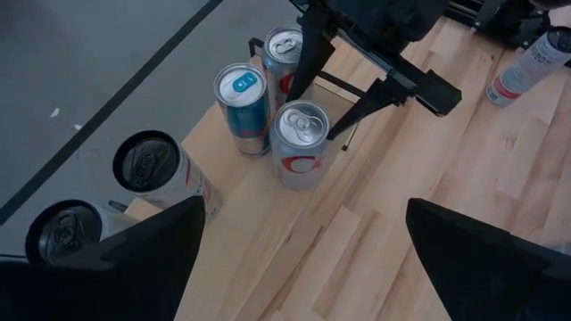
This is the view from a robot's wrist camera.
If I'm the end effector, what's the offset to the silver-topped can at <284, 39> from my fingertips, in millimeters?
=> Along the gripper's own axes, the silver-topped can at <284, 39> is offset from the fingertips by 15 millimetres left, 75 millimetres up and 249 millimetres forward.
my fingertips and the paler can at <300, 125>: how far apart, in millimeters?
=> Distance from the claw tips to the paler can at <300, 125> is estimated at 194 millimetres.
